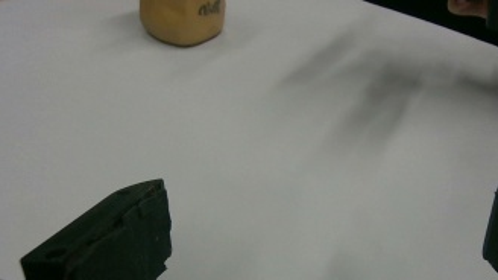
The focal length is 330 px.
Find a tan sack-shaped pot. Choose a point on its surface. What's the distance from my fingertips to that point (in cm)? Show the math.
Where the fingertips would meet: pixel (325, 201), depth ≈ 11.2 cm
Tan sack-shaped pot: pixel (182, 22), depth ≈ 30.0 cm
Forward = object depth − fingertip depth = 30.0 − 11.2 = 18.8 cm
Right of the fingertips ≈ -11.3 cm
Down from the fingertips ≈ -15.3 cm
Straight-line distance = √(forward² + right² + down²) = √(18.8² + (-11.3)² + (-15.3)²) = 26.7 cm
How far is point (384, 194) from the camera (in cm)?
22.6
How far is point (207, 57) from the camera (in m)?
0.313
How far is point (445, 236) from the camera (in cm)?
20.9
